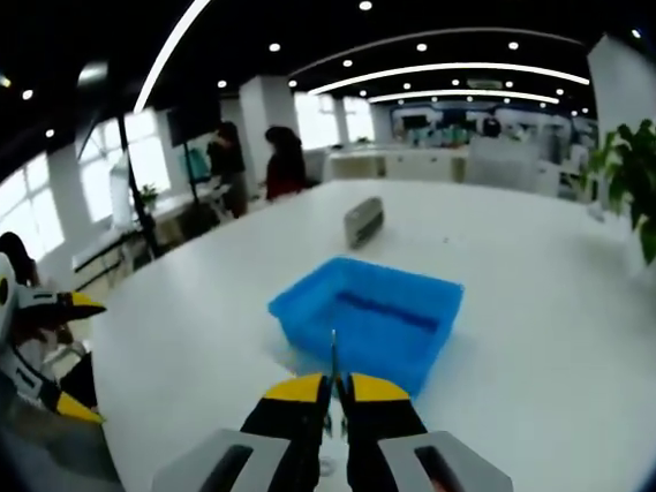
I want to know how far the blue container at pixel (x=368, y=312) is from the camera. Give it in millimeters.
about 285 millimeters
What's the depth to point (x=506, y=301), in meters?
about 0.250 meters
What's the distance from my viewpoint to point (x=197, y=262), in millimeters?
about 525 millimeters
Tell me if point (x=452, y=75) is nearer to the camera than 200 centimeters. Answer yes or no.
no
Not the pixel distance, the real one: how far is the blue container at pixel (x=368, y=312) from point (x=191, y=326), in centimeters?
about 25.4 centimeters
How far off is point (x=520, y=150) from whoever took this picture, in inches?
about 38.9 inches
